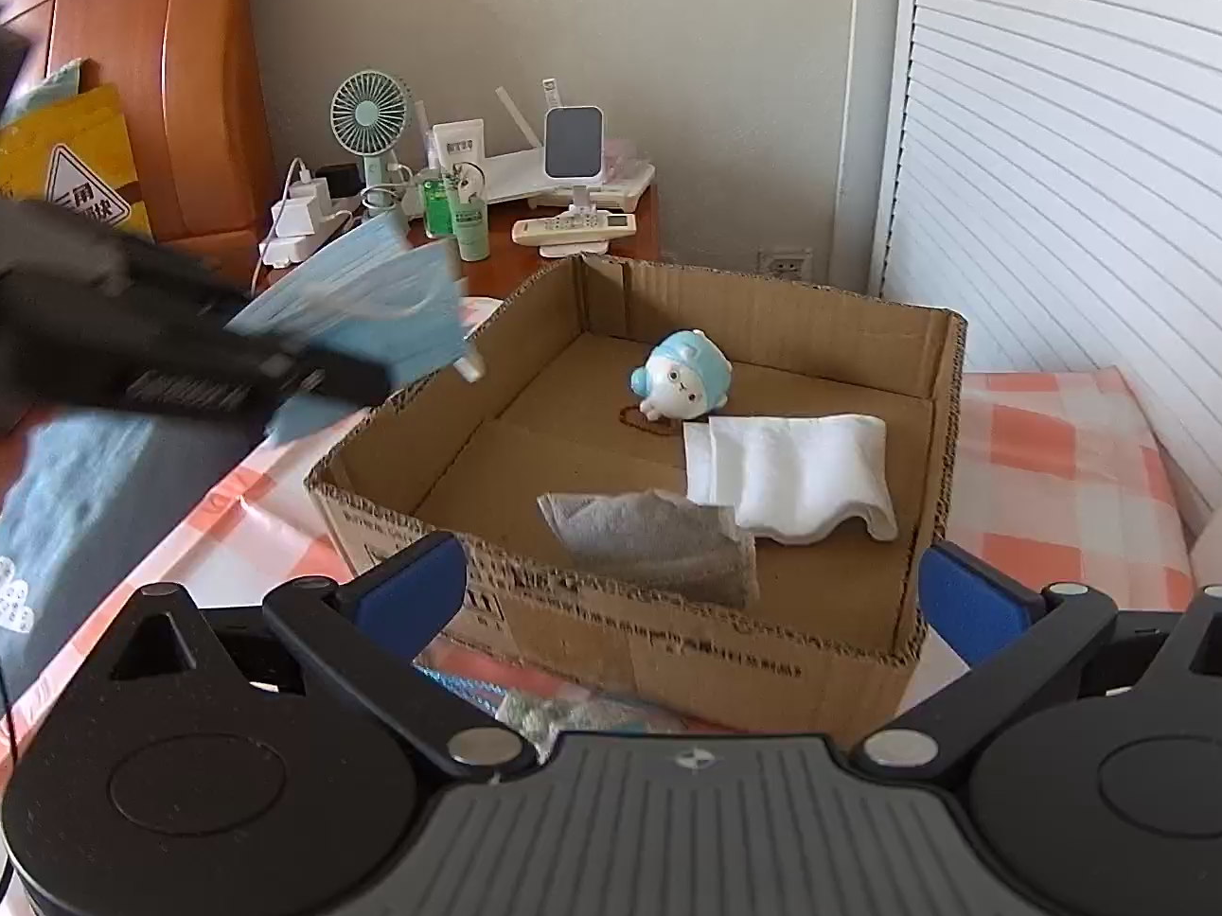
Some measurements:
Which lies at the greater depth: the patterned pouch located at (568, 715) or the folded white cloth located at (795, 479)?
I think the folded white cloth.
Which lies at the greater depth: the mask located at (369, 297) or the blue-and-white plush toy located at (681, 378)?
I think the blue-and-white plush toy.
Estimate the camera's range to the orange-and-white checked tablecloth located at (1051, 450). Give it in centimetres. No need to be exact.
Close to 38 cm.
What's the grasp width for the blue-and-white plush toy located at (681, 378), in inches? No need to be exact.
About 2 in, judging by the image.
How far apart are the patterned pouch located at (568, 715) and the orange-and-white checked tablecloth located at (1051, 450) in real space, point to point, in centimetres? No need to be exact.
Roughly 31 cm.
